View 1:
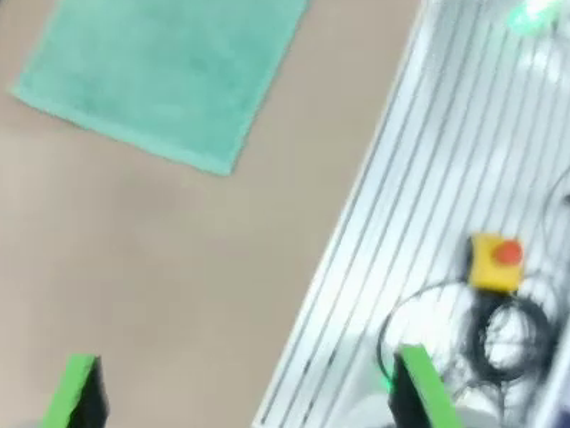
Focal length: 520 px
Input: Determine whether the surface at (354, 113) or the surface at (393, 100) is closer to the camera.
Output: Pretty sure it's the surface at (354, 113).
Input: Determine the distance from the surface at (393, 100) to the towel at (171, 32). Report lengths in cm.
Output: I get 36 cm.
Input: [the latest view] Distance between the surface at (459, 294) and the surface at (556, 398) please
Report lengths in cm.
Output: I'd say 24 cm.
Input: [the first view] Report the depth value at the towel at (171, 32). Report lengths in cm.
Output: Somewhere near 67 cm.
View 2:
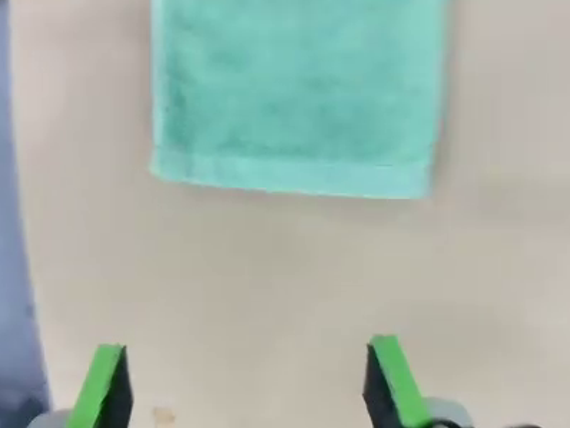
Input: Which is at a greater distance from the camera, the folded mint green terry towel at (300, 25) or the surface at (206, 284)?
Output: The surface at (206, 284) is the farther one.
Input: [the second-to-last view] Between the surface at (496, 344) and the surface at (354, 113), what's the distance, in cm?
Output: 44 cm
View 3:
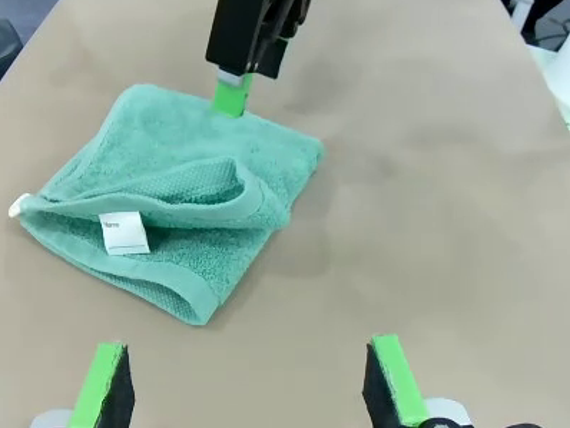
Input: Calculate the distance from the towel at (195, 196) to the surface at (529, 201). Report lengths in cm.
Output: Roughly 29 cm.
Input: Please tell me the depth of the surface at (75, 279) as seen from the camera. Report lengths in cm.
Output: Somewhere near 33 cm.
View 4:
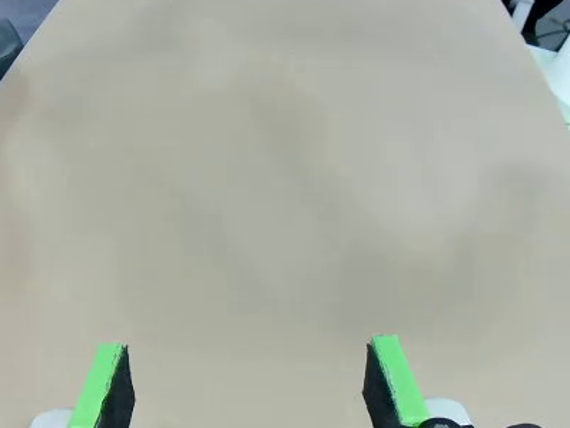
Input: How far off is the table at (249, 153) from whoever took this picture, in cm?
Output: About 42 cm.
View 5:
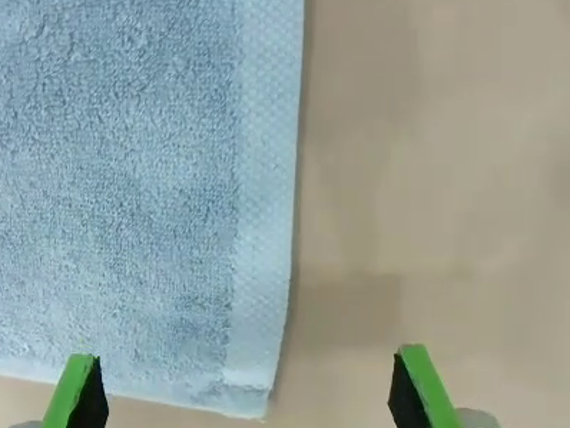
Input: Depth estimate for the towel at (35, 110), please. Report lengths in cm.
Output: Its depth is about 15 cm.
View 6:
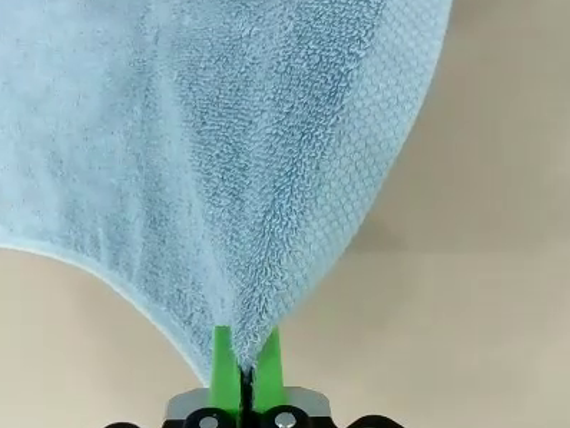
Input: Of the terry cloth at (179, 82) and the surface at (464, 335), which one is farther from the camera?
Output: The farther one is the surface at (464, 335).
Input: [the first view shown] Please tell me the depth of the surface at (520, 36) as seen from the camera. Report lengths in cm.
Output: Its depth is about 81 cm.
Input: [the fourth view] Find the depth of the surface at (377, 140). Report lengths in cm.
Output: It's about 45 cm away.
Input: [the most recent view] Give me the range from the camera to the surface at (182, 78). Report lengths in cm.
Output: Looks like 24 cm.
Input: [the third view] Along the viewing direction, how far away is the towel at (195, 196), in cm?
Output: It's roughly 37 cm from the lens.
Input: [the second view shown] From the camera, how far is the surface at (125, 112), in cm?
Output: 32 cm from the camera.
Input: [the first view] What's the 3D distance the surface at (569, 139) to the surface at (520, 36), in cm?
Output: roughly 20 cm
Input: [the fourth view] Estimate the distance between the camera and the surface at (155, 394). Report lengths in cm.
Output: 29 cm or so.
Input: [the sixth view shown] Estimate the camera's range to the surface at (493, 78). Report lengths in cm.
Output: Approximately 24 cm.
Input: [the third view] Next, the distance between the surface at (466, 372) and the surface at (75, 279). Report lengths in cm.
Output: Straight line: 27 cm.
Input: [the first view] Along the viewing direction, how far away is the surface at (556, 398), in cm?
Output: Around 71 cm.
